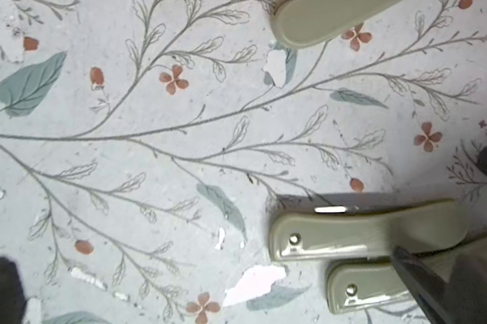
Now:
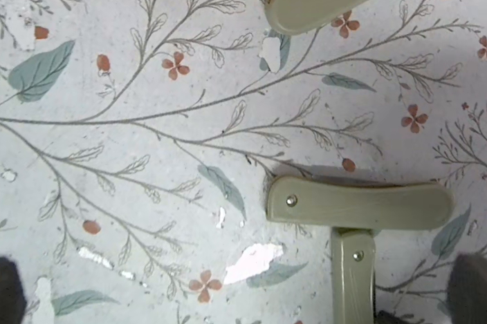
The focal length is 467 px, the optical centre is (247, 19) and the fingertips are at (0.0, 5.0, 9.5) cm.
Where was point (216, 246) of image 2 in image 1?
[215, 268]
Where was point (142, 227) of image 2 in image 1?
[137, 247]
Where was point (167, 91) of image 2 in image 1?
[165, 106]
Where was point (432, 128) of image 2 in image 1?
[447, 146]
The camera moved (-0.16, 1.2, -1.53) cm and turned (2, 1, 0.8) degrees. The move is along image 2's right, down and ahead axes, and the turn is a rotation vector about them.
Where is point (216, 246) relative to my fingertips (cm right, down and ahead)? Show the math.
In image 1: (215, 268)
Lens distortion: small
Without the rotation = (215, 268) rotated by (-2, -1, -0.8) degrees = (210, 290)
Disparity in y = 290 - 246 = 44 px
Pixels from centre = 290 - 19 = 271 px
Depth = (focal length * move down - pixels from centre * move ahead) / disparity = (467 * 1.2 - 271 * (-1.53)) / 44 = (560.4 - (-414.63)) / 44 = 975.03 / 44 = 22.2 cm
Right of the camera: about -1.4 cm
Down from the camera: about 10.2 cm
Offset = (right, down, depth) - fingertips = (-1.4, 10.2, 22.2) - (0.0, 5.0, 9.5) = (-1.4, 5.2, 12.7) cm
Between the fingers? no
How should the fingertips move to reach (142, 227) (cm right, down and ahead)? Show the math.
In image 1: (137, 247)
Lens distortion: small
Without the rotation = (137, 247) rotated by (-2, -1, -0.8) degrees = (130, 270)
Disparity in y = 270 - 227 = 43 px
Pixels from centre = 270 - 19 = 251 px
Depth = (focal length * move down - pixels from centre * move ahead) / disparity = (467 * 1.2 - 251 * (-1.53)) / 43 = (560.4 - (-384.03)) / 43 = 944.43 / 43 = 22.0 cm
Right of the camera: about -4.9 cm
Down from the camera: about 9.2 cm
Offset = (right, down, depth) - fingertips = (-4.9, 9.2, 22.0) - (0.0, 5.0, 9.5) = (-4.9, 4.2, 12.5) cm
Between the fingers? no
